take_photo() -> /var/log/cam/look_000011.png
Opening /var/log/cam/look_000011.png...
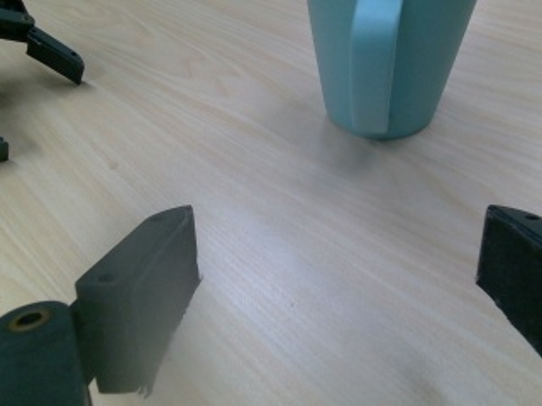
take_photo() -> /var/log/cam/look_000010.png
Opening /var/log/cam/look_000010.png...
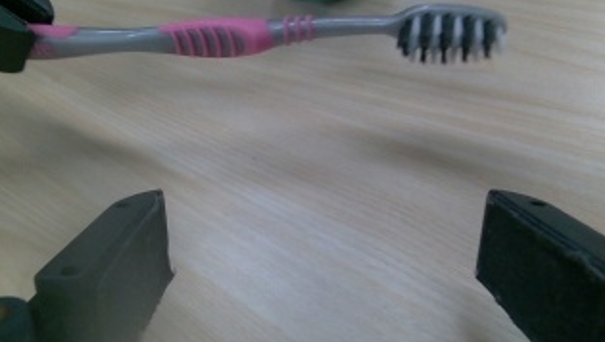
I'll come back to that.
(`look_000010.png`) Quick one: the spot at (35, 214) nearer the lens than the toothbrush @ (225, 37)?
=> No.
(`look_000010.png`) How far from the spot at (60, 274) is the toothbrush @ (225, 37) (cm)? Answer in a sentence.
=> I get 9.4 centimetres.
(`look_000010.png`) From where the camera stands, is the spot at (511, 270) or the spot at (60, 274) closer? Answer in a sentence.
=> Pretty sure it's the spot at (60, 274).
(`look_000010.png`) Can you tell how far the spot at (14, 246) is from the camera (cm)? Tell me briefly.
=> Estimated at 15.7 centimetres.
